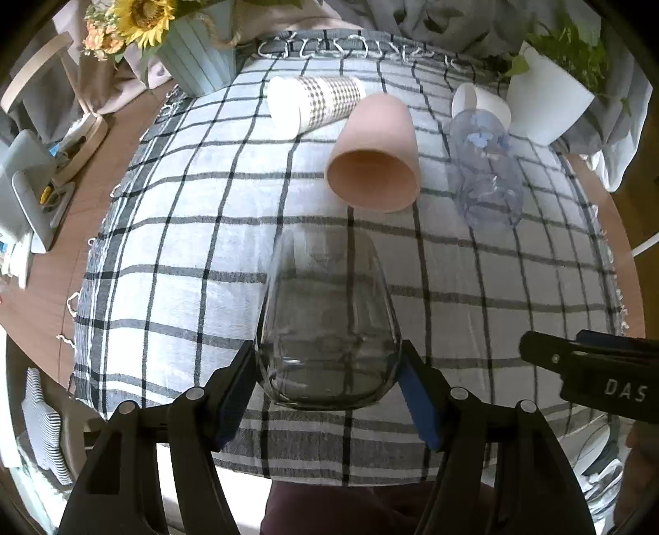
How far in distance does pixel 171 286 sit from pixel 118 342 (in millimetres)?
86

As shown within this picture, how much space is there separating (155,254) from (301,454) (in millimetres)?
220

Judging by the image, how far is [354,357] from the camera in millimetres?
94

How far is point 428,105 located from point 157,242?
0.381 meters

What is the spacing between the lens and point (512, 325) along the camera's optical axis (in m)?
0.179

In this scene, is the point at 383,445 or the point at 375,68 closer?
the point at 383,445

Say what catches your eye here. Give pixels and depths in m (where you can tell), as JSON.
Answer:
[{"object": "checked tablecloth", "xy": [185, 247], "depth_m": 0.208}, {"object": "clear glass cup", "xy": [328, 325]}, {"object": "checked paper cup", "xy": [317, 103], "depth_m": 0.205}, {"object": "white cup", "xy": [482, 103], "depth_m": 0.202}, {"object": "clear bluish plastic jar", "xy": [486, 173]}, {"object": "flower vase", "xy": [198, 58]}]

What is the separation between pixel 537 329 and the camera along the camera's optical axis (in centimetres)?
17.6

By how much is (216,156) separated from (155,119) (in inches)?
8.60

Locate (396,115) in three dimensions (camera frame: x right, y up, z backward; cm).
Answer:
(6.0, 14.1, -17.9)

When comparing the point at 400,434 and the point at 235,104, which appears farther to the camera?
the point at 235,104

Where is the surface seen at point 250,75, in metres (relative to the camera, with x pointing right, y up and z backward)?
(-0.128, 0.345, -0.312)

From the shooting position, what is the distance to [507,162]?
0.522 ft

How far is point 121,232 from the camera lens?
0.711 ft

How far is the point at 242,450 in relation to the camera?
0.504 feet

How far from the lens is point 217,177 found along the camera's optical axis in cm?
23.2

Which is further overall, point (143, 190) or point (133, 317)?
point (143, 190)

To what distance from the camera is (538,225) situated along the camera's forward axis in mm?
212
